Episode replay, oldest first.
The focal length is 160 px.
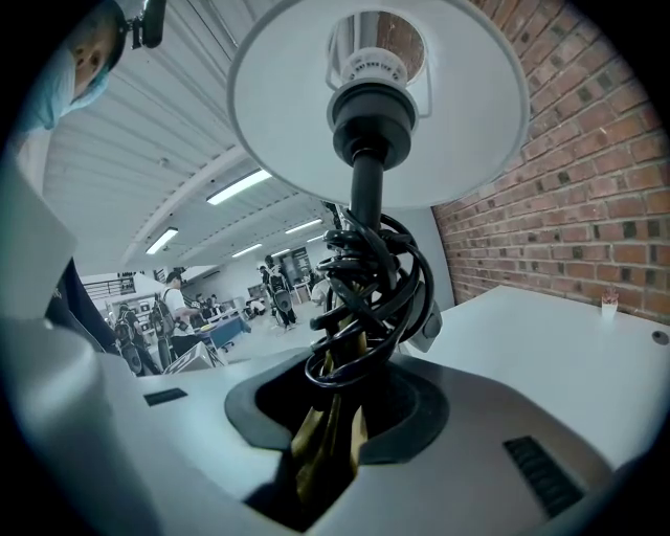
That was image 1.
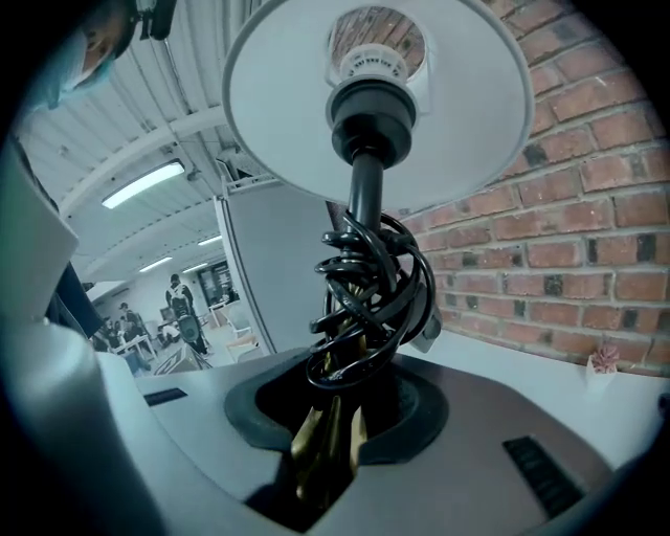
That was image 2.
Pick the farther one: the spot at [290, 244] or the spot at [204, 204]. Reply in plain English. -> Looking at the spot at [290, 244] and the spot at [204, 204], the one further back is the spot at [204, 204].
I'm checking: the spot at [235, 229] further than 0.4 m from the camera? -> yes
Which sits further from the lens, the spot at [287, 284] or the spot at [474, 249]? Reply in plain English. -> Seen from the camera, of the spot at [474, 249] and the spot at [287, 284] the further one is the spot at [287, 284].
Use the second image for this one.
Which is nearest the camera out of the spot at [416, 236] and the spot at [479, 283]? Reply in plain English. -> Of the spot at [416, 236] and the spot at [479, 283], the shallower in depth is the spot at [479, 283].
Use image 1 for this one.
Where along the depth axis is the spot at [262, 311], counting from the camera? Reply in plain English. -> The spot at [262, 311] is at a depth of 4.28 m.
